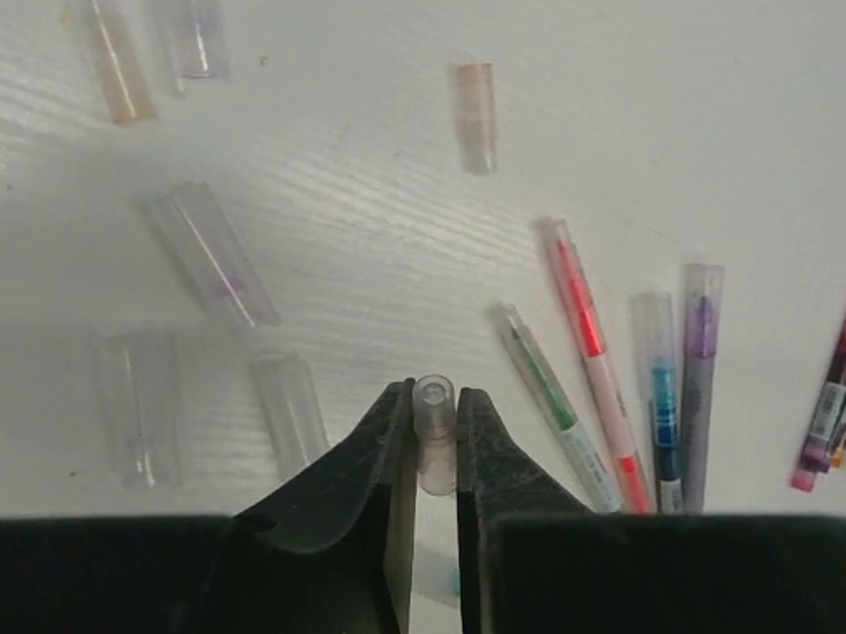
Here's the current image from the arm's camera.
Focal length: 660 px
length of the pen cap at (187, 219) ... 0.040 m
the pen cap at (187, 219) aperture needed ... 0.016 m
